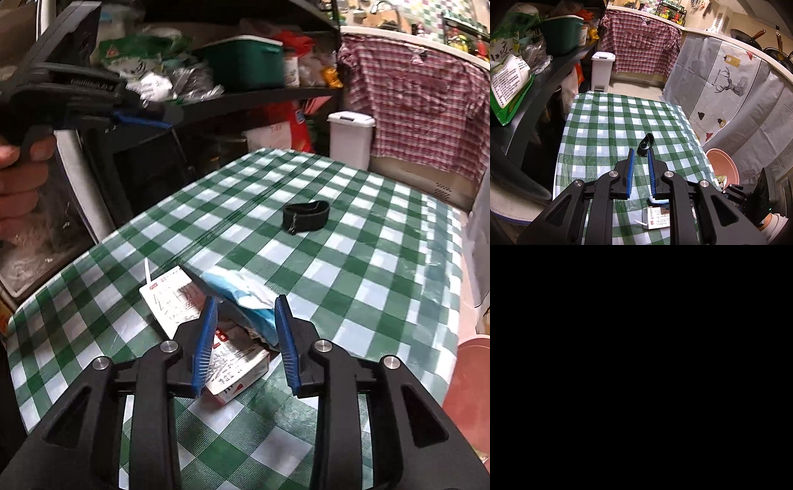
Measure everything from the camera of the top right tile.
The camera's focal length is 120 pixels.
Let me know the depth of the milk carton at column 656, row 217.
a. 0.164 m b. 0.116 m
Answer: a
Let me know the depth of the surface at column 714, row 48.
a. 0.576 m b. 2.456 m c. 0.934 m d. 1.515 m
Answer: a
Let me know the depth of the white pedal bin at column 602, row 70.
a. 0.391 m b. 0.855 m c. 1.871 m
Answer: b
